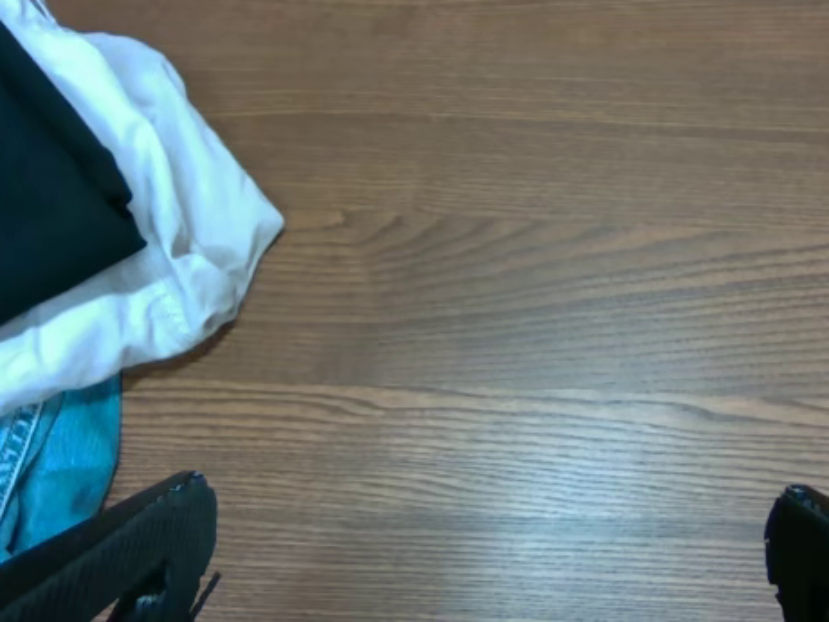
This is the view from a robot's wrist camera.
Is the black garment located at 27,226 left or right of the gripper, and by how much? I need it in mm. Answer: Roughly 211 mm to the left.
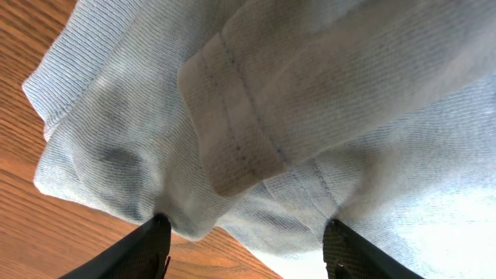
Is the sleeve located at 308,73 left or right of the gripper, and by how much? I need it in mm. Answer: Roughly 19 mm to the right.
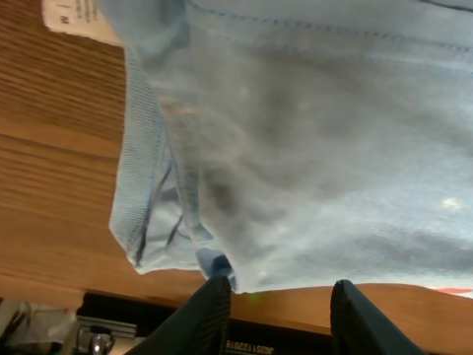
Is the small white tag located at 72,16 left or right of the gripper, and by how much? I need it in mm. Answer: Roughly 65 mm to the left.
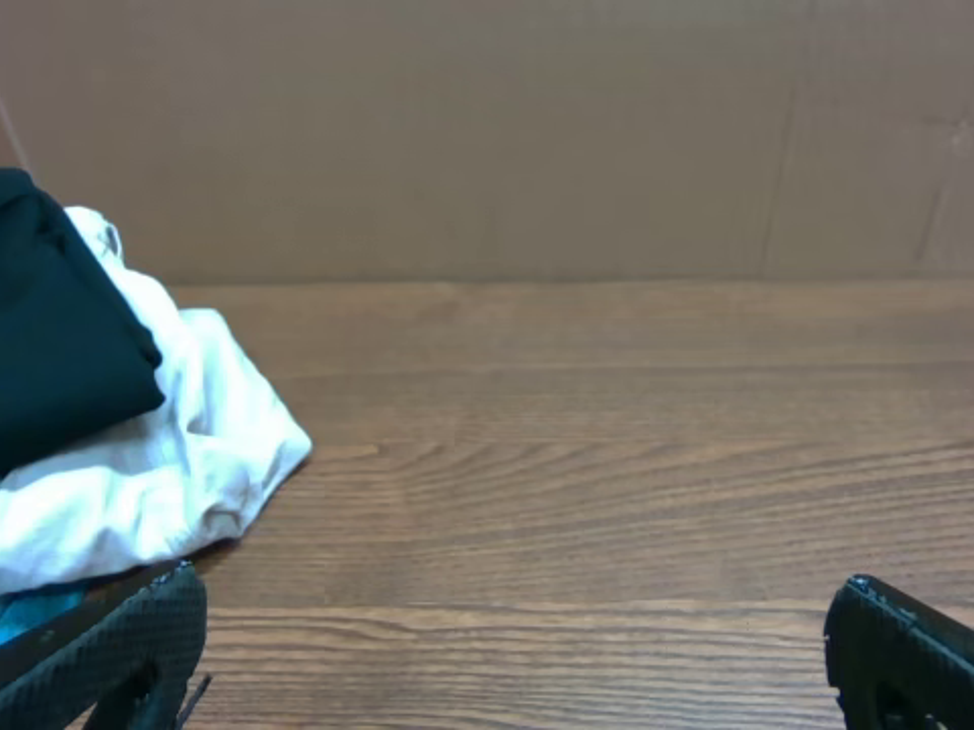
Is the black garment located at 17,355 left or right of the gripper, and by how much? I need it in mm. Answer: Roughly 214 mm to the left.
